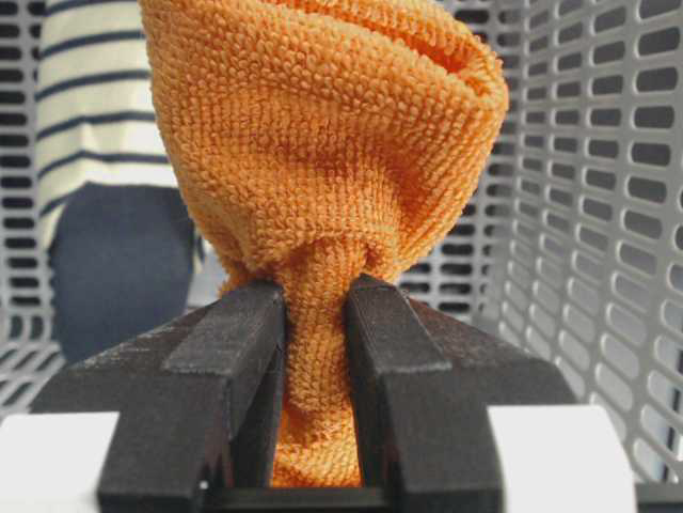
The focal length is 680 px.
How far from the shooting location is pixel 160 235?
0.375 m

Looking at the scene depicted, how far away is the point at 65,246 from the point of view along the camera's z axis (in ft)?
1.226

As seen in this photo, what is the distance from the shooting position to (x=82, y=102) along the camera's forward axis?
0.374m

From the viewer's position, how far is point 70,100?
0.376 m

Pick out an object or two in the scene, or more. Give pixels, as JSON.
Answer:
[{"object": "orange cloth", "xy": [321, 160]}]

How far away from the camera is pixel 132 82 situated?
1.212 ft

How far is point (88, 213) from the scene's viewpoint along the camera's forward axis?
37.2 cm

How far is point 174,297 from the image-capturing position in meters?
0.378

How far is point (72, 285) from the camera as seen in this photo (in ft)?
1.230
